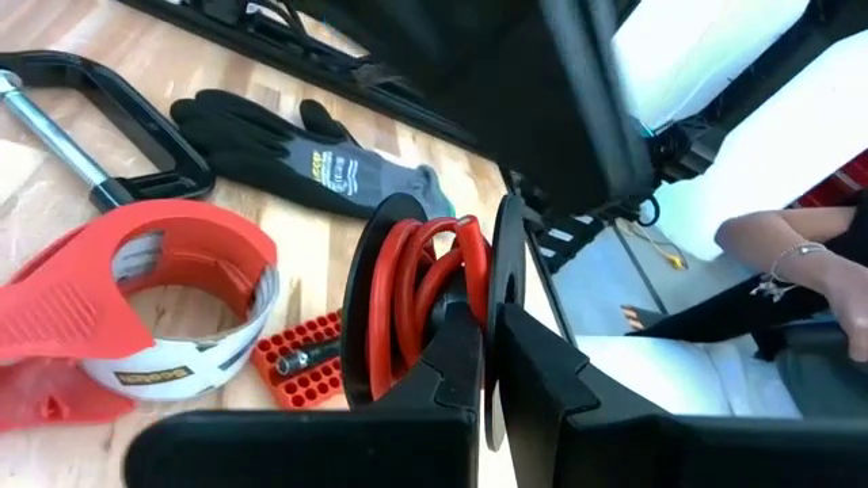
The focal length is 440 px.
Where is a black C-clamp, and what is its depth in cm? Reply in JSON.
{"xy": [46, 68], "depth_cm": 29.1}
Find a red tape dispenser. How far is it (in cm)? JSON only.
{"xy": [160, 243], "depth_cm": 22.3}
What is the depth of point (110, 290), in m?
0.175
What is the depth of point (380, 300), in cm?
11.1
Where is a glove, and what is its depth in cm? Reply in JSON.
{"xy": [308, 164], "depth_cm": 36.3}
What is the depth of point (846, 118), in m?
2.499
